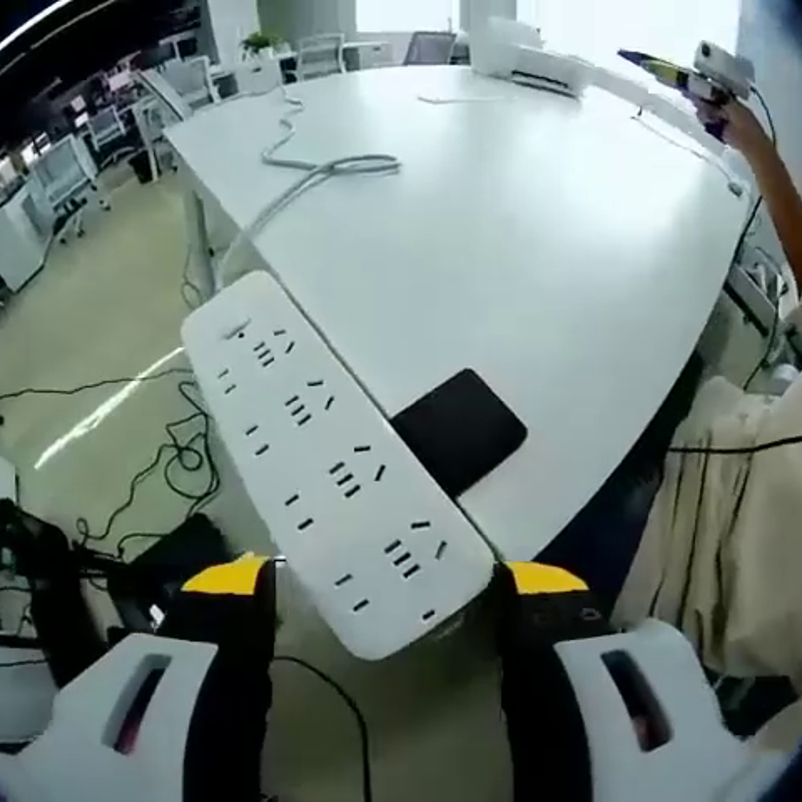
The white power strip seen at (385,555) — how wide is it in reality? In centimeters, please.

7

